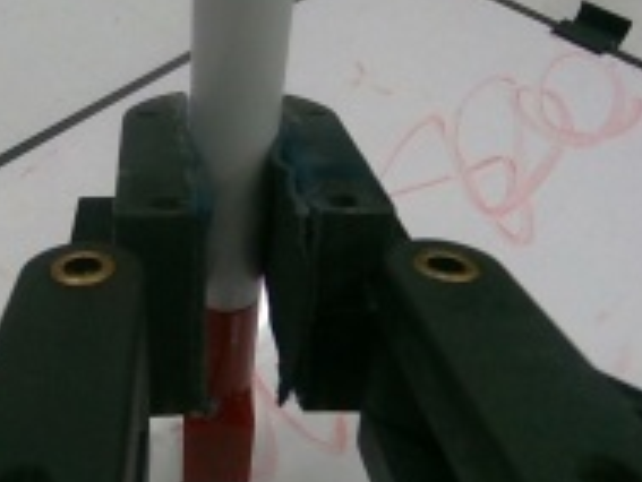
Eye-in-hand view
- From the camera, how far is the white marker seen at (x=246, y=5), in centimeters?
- 7.2 cm
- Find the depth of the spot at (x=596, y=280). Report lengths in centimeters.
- 17.5 cm
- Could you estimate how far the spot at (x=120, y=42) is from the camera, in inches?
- 8.4 in
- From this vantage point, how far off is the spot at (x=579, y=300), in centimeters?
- 17.1 cm
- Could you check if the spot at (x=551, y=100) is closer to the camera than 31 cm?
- yes
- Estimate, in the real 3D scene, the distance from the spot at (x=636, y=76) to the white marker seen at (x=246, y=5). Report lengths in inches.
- 7.5 in
